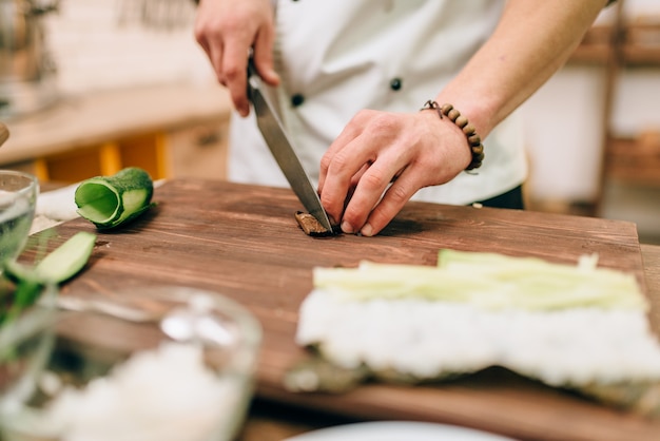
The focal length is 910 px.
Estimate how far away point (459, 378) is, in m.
0.59
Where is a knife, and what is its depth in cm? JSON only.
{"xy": [284, 149], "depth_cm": 87.0}
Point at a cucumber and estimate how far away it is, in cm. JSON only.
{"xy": [115, 197], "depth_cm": 82.0}
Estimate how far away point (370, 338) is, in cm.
58.5
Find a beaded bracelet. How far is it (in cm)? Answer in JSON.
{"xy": [464, 128], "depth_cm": 81.7}
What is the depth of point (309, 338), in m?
0.59
